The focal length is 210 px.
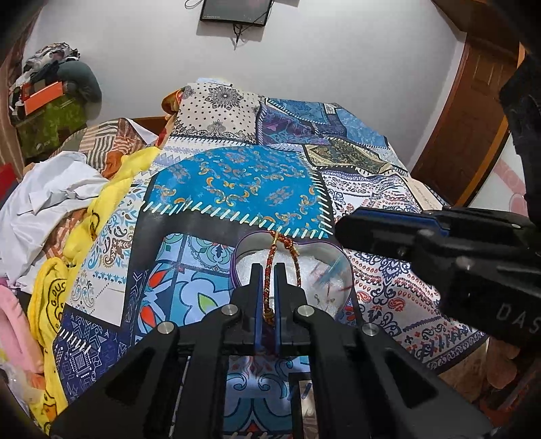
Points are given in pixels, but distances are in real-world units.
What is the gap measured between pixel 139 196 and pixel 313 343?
8.75 inches

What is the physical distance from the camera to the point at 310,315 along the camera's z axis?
7.4cm

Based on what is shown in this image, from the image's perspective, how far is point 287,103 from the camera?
2.308 ft

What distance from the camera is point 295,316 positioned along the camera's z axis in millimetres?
75

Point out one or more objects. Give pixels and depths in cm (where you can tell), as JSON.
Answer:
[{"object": "patchwork bedspread", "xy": [237, 182], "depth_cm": 24.7}, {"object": "heart-shaped box", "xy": [320, 267], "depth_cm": 17.3}, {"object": "wooden door", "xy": [473, 111]}]

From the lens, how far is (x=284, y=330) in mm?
71

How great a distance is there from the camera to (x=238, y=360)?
4.84 inches

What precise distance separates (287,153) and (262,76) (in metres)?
1.10

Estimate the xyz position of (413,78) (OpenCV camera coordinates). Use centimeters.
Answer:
(125.4, -122.8, 119.5)

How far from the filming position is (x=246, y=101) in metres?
0.52

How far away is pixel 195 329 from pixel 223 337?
12 mm

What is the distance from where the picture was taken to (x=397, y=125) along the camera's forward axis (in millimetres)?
1565

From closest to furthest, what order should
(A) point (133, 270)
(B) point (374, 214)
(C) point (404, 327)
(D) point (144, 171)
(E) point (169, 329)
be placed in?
(E) point (169, 329)
(B) point (374, 214)
(C) point (404, 327)
(A) point (133, 270)
(D) point (144, 171)

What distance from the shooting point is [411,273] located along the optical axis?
16.5 cm

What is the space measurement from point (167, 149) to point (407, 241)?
0.48 m

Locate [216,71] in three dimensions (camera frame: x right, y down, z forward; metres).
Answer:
(-0.355, -0.943, 1.066)

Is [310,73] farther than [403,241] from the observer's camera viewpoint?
Yes

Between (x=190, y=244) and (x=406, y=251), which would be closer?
(x=406, y=251)
